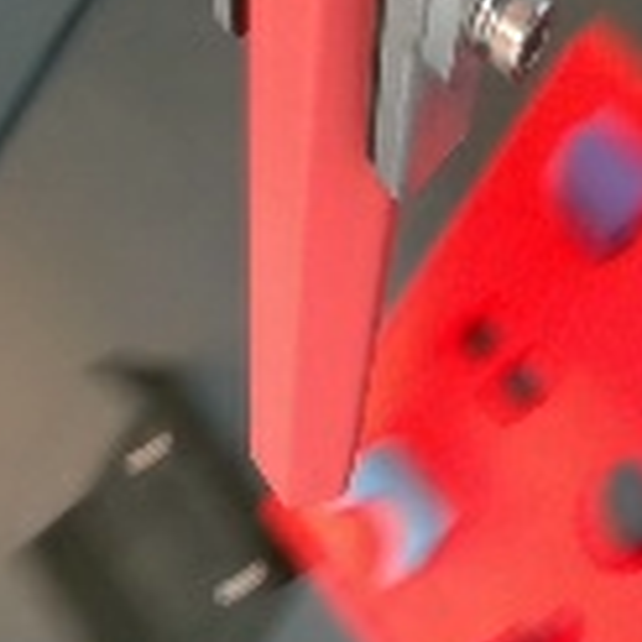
how far is the point at x=112, y=519 from the point at x=602, y=477 in real life
Answer in cm.
=> ~26.4cm.
Could you estimate how far the point at x=112, y=519 is from the camera, in cm?
=> ~46.9cm.
Estimate depth: the point at x=592, y=456. Answer in cm.
=> ~36.5cm.
